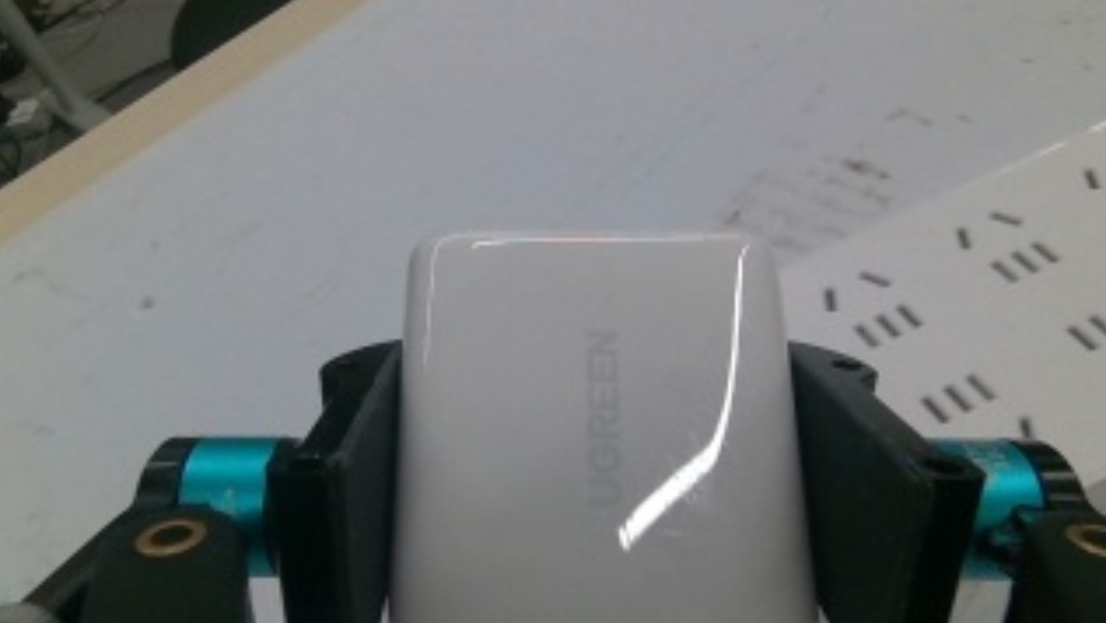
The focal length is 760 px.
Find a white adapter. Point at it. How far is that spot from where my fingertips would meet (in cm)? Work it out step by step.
Where the fingertips would meet: at (587, 442), depth ~ 11.4 cm
White adapter: at (600, 505), depth ~ 8.6 cm
Ahead = object depth - fingertip depth = 8.6 - 11.4 = -2.8 cm
Right of the fingertips ~ -0.1 cm
Down from the fingertips ~ 0.5 cm
Total distance = sqrt(ahead**2 + right**2 + down**2) = sqrt((-2.8)**2 + (-0.1)**2 + 0.5**2) = 2.8 cm
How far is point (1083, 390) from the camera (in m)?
0.175
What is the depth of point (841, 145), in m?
0.274
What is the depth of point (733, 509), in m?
0.086
